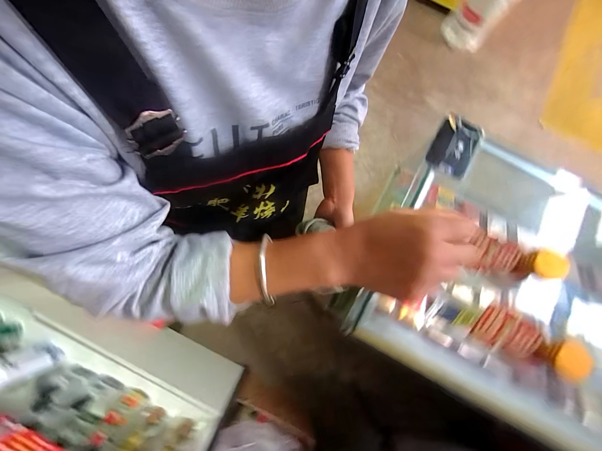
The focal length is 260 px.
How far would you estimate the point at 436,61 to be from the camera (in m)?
1.391

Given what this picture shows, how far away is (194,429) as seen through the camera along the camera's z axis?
792mm

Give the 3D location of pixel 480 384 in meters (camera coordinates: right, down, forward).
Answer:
(0.366, 0.323, 0.519)

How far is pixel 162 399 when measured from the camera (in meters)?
0.841

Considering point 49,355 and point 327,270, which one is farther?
point 49,355

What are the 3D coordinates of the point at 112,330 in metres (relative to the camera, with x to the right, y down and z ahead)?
(-0.816, 0.456, 1.111)

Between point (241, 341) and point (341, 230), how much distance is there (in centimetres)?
128.1

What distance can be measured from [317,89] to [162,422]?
1.024 meters

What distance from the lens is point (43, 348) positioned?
811 mm

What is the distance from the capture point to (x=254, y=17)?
0.180m

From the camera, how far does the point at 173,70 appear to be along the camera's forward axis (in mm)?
170

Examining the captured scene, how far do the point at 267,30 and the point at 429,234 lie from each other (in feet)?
0.665

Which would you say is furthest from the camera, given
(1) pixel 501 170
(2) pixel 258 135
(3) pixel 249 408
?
(3) pixel 249 408

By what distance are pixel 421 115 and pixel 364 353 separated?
1385 mm

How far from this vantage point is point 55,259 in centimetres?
17.8

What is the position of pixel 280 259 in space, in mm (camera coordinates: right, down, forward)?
(-18, 31, 231)

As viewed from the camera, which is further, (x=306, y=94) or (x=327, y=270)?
(x=306, y=94)

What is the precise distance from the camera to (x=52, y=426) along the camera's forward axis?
739 mm

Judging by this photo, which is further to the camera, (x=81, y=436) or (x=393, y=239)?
(x=81, y=436)

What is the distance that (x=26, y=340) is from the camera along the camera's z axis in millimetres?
815

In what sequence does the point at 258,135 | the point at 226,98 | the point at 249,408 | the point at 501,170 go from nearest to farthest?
1. the point at 226,98
2. the point at 258,135
3. the point at 501,170
4. the point at 249,408

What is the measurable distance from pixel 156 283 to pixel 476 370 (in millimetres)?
652

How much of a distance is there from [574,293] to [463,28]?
1.498m
